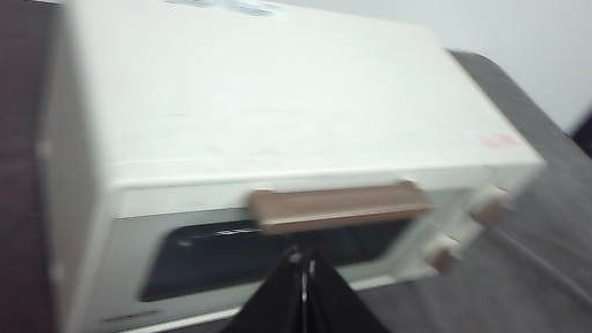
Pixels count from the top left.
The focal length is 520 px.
the handle at (341, 206) L/R of the gripper: Right
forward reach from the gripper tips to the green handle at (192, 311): Not in the image
